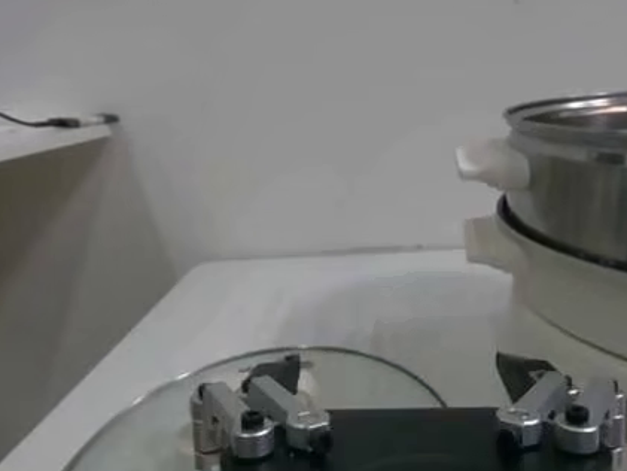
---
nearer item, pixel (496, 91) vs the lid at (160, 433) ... the lid at (160, 433)
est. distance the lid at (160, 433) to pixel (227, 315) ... 19.7 centimeters
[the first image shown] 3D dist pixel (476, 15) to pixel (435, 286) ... 34.1 centimeters
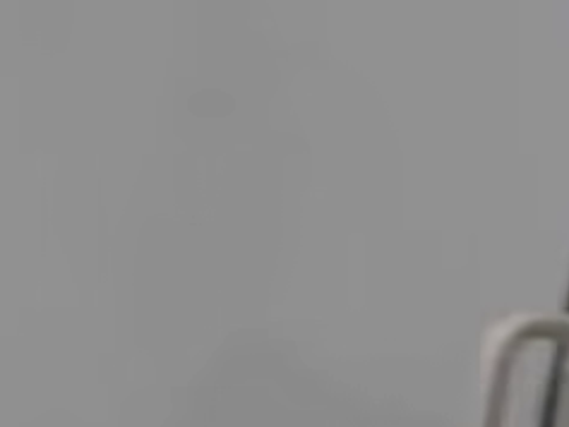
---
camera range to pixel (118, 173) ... 57.6 centimeters
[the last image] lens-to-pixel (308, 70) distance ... 57.8 centimeters
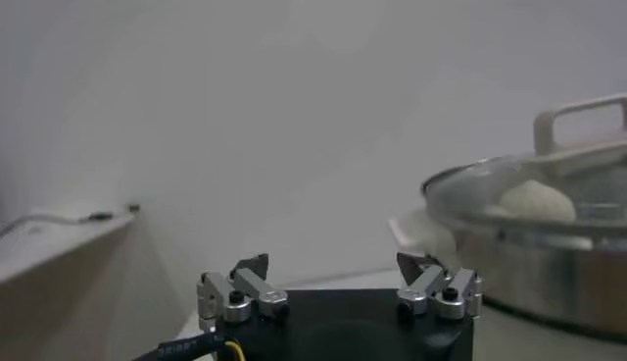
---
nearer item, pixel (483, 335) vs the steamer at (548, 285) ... the steamer at (548, 285)
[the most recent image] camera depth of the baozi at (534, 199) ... 34.5 centimeters
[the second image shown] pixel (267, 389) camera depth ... 56.3 centimeters
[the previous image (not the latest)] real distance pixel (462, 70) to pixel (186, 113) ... 20.1 centimeters
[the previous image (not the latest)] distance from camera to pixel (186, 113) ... 57.8 centimeters
